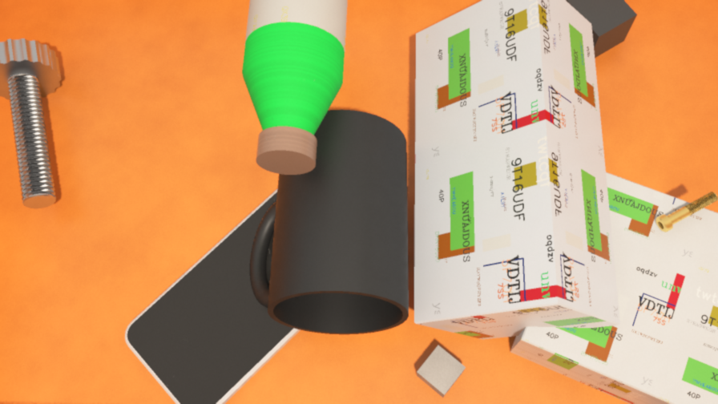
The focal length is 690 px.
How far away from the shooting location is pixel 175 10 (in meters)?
0.513

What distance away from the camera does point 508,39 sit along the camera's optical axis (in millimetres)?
378

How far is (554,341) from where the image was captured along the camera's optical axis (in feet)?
1.195

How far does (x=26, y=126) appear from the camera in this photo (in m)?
0.450

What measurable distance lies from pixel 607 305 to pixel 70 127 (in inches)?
14.54

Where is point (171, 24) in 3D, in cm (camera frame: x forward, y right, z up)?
(50.8, -13.8, 13.0)

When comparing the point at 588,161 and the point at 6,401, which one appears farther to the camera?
the point at 6,401

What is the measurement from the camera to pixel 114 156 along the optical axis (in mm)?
474

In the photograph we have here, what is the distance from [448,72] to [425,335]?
0.513ft

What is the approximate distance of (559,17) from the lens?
38.7 cm

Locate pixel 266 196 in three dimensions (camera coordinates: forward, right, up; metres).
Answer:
(0.455, -0.061, 0.003)

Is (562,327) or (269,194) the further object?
(269,194)

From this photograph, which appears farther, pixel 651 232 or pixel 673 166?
pixel 673 166

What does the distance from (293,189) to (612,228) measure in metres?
0.177

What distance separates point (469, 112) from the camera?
0.384 m

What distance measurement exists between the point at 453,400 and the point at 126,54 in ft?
1.083

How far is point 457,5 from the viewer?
496 mm
